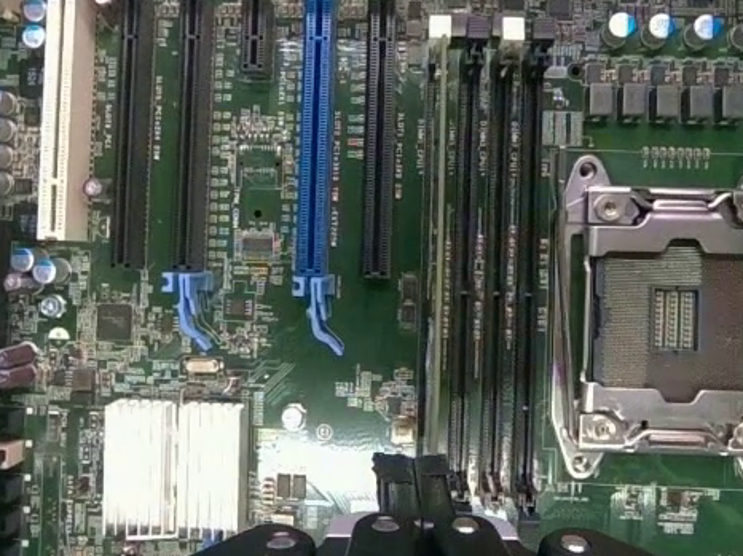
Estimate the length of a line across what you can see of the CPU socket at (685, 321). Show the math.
Physical size ≈ 8.3 cm
Opposite edges: (682, 452), (689, 188)
Apparent size = √((689 − 682)² + (452 − 188)²) = 264 px
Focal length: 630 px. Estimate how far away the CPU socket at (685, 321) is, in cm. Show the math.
Depth = focal length × physical size ÷ apparent size = 630 × 8.3 ÷ 264 = 19.8 cm
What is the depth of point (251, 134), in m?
0.208
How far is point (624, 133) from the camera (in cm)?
20.2
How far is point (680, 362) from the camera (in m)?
0.198
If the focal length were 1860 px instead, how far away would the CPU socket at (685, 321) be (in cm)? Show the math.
Depth = focal length × physical size ÷ apparent size = 1860 × 8.3 ÷ 264 = 58.5 cm
